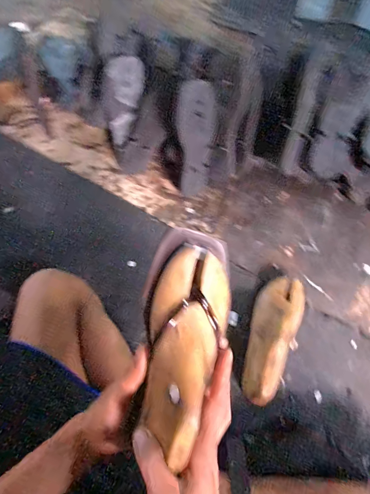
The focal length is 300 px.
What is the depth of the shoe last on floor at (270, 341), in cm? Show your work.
Edge pixels: (288, 276), (252, 403)
True span ≈ 23.6 cm
Apparent span = √((288 − 252)² + (403 − 276)²) = 132 px
Distance = focal length × true span / apparent span = 300 × 23.6 / 132 = 53.6 cm
